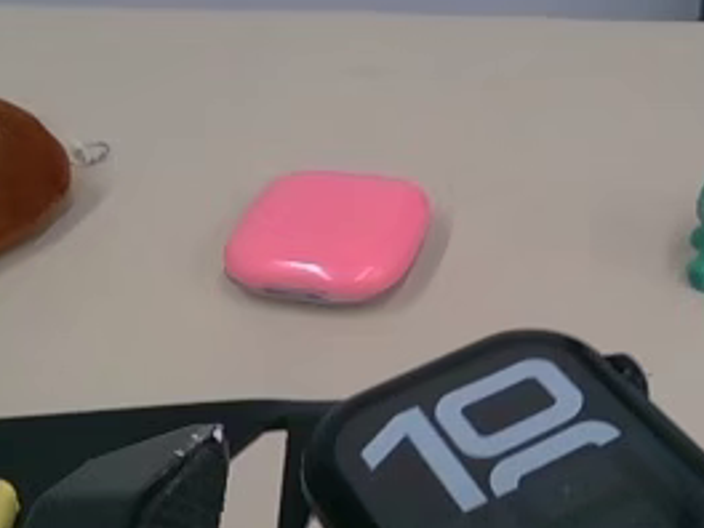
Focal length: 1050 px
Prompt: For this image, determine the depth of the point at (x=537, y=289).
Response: 41.4 centimeters.

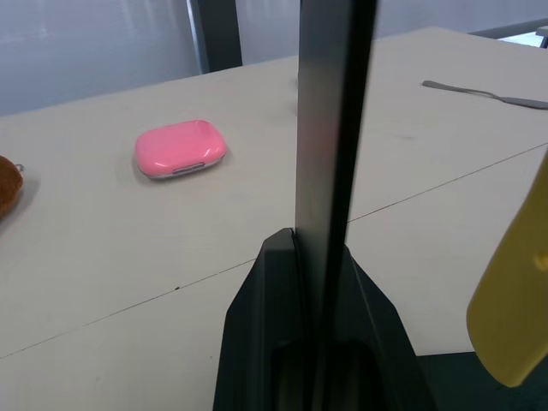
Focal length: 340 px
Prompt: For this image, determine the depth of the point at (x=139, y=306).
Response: 18.9 centimeters.

